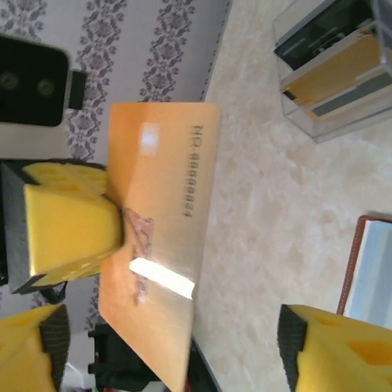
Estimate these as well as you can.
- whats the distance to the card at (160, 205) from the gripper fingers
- 0.034 m
